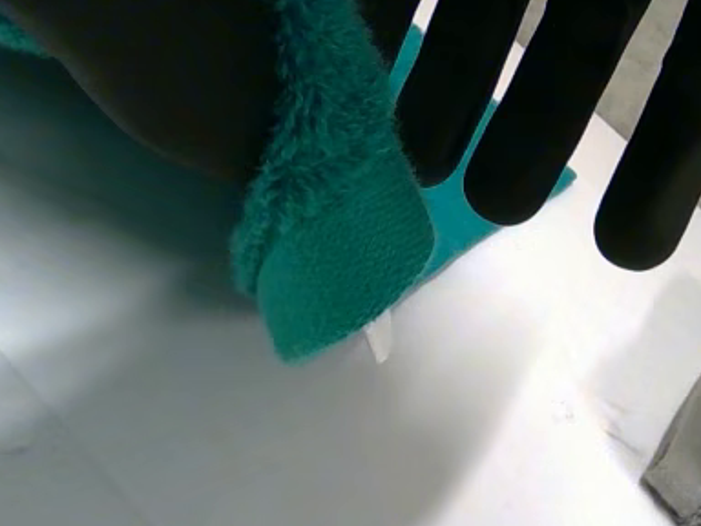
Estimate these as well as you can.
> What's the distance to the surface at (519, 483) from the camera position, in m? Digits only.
0.209
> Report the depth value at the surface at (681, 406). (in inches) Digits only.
11.1
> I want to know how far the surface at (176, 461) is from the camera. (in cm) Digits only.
16.2
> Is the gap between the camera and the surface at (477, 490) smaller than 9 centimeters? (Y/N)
N
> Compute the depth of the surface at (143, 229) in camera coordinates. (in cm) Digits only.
19.5
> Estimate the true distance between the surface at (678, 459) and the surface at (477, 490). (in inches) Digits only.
3.3
